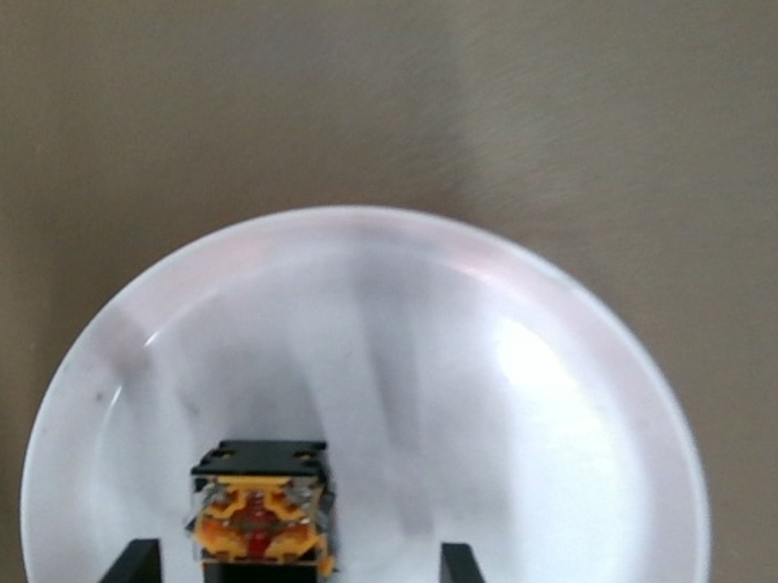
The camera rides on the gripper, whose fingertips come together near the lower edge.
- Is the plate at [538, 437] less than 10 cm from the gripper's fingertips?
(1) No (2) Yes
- 2
